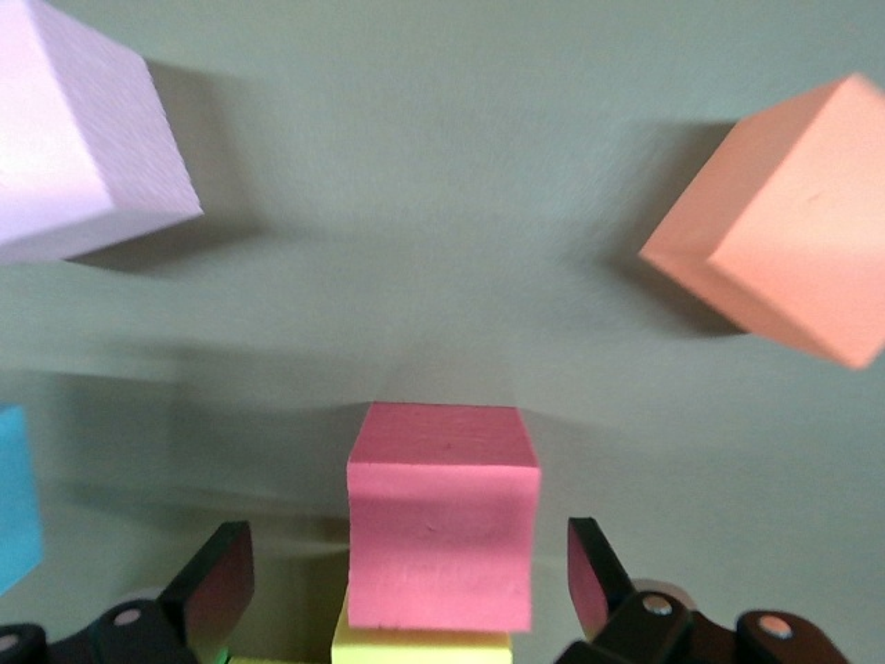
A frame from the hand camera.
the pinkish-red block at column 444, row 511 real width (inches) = 2.3
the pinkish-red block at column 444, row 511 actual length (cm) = 8.1
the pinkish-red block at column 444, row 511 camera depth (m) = 0.165
